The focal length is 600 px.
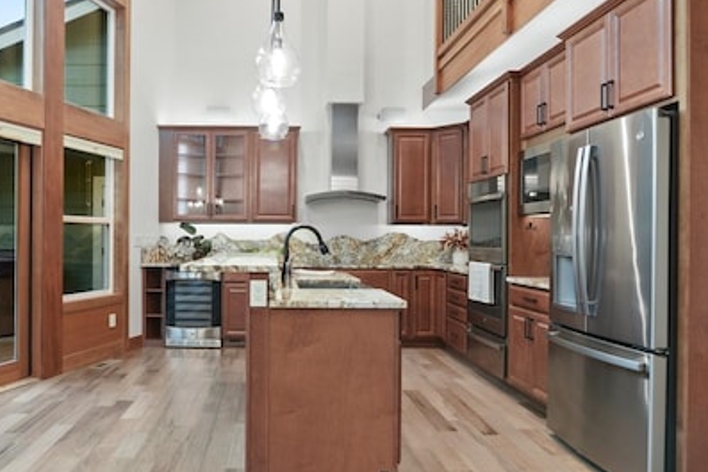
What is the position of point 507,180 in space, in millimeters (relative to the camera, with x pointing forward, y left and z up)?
(5050, -1229, 458)

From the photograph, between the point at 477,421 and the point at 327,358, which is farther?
the point at 477,421

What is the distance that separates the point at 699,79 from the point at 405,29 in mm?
5086

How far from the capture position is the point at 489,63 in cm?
494

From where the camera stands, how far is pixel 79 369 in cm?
525

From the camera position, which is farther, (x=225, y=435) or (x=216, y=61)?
(x=216, y=61)

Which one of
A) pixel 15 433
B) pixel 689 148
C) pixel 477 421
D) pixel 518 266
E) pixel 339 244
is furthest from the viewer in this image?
pixel 339 244

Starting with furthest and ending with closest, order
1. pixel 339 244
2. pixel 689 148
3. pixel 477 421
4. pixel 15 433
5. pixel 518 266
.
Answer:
1. pixel 339 244
2. pixel 518 266
3. pixel 477 421
4. pixel 15 433
5. pixel 689 148

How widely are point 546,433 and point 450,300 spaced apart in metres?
2.62

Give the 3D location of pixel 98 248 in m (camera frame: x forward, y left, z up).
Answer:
(5.82, 2.58, -0.13)

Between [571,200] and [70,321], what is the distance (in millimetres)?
4258

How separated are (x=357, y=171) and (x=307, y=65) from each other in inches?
60.9

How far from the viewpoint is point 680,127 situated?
2.91 meters

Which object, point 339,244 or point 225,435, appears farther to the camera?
point 339,244

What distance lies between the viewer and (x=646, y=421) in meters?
2.96

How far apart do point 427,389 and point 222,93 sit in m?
4.44

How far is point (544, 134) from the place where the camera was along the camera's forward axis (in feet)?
15.7

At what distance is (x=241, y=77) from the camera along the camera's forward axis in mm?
7384

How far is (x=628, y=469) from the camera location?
10.0 feet

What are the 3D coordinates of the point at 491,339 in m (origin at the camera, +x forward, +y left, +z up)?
(5.24, -1.13, -0.86)

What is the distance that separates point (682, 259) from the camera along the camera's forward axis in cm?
290

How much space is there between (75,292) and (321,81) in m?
3.90

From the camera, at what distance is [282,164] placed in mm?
7058
